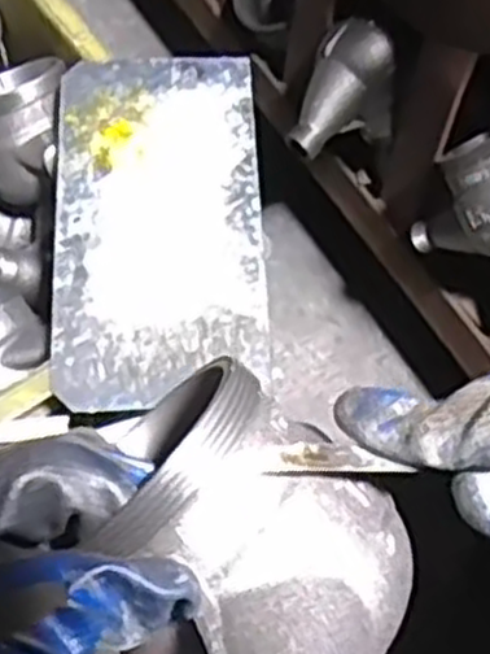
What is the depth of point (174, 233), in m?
0.57
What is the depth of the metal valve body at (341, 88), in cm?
71.0
